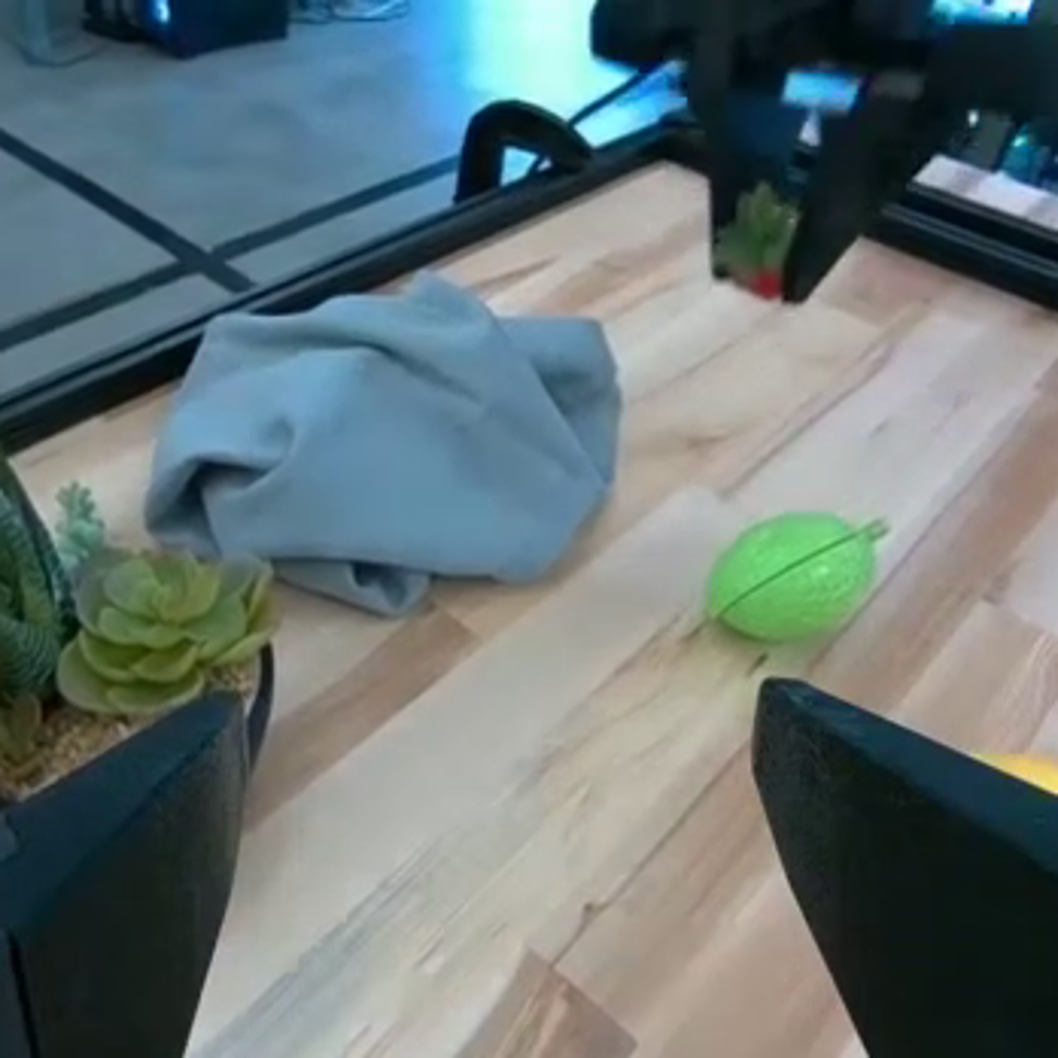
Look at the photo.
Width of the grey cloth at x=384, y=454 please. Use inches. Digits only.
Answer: 8
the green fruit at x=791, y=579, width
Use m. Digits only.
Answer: 0.06
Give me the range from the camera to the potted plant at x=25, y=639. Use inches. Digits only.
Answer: 10
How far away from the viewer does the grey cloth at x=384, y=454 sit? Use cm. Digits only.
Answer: 39
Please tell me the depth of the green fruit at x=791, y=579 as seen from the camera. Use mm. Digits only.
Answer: 379
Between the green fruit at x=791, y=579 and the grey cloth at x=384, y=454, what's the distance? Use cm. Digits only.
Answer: 17
